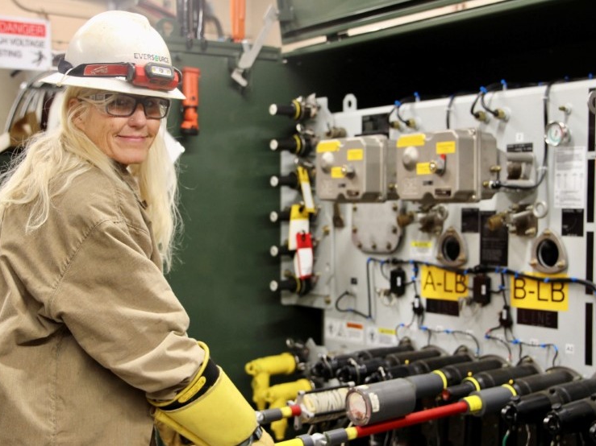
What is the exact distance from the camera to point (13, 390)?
1.46 meters

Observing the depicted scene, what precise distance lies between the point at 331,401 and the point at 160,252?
68 cm

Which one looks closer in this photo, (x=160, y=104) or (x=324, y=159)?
(x=160, y=104)

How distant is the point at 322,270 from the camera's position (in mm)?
3123

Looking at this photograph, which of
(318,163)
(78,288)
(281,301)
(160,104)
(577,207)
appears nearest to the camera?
(78,288)

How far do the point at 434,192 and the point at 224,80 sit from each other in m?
1.07

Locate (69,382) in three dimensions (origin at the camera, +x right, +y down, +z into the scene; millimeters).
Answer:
(-444, 312, 1488)

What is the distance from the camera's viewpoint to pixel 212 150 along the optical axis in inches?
118

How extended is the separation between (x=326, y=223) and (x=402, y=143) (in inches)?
27.3

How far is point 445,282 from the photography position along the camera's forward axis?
269cm

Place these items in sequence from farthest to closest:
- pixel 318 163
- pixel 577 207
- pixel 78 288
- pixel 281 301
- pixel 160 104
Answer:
pixel 281 301 > pixel 318 163 > pixel 577 207 > pixel 160 104 > pixel 78 288

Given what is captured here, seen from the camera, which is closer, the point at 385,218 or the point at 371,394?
the point at 371,394

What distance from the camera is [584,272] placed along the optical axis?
90.5 inches

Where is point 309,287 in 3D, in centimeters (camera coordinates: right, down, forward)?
(5, 26, 315)

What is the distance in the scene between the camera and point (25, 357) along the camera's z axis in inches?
58.2

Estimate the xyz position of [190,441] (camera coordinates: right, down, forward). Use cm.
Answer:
(-25, 50, 175)

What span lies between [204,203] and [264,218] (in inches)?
11.4

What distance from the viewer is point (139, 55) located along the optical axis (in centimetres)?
169

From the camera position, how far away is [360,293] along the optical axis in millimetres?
2991

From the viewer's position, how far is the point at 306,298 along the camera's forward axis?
126 inches

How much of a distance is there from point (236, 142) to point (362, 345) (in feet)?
3.11

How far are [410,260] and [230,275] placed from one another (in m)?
0.74
